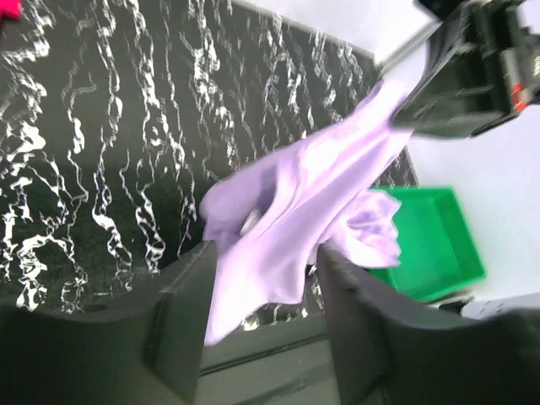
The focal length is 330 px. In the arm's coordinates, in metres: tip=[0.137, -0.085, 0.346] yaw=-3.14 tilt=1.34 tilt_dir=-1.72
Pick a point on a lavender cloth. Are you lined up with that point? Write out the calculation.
Lavender cloth: at (308, 187)
Where the gripper would land if lowered vertically: (125, 314)
Error right in the picture: about 0.062 m
Error up in the picture: about 0.070 m
Picture right, in the arm's axes = (cos(yaw), sin(yaw)) = (cos(-3.14), sin(-3.14)) = (-1.000, -0.002)
Picture up, in the arm's axes = (-sin(yaw), cos(yaw)) = (0.002, -1.000)
Move = error right * picture right + error up * picture up = 0.062 * (-1.000, -0.002) + 0.070 * (0.002, -1.000) = (-0.062, -0.070) m
Goal = tip + move = (0.137, -0.085) + (-0.062, -0.070) = (0.075, -0.155) m
Length of the move = sqrt((-0.062)^2 + (-0.070)^2) = 0.094 m
Lined up (within 0.02 m)? 0.094 >= 0.02, so no
